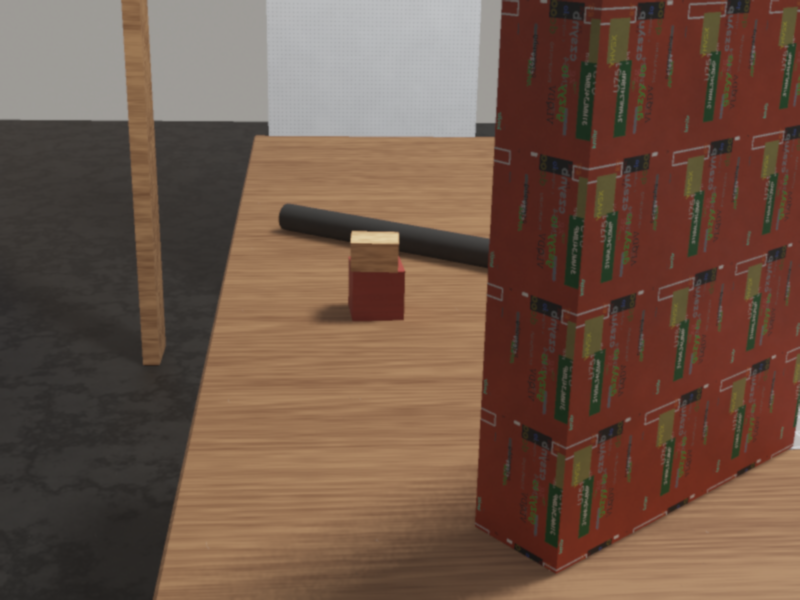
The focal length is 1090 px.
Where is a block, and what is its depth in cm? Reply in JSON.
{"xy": [374, 251], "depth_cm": 77.2}
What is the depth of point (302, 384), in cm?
68.1
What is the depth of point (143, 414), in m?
2.12
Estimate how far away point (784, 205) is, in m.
0.53
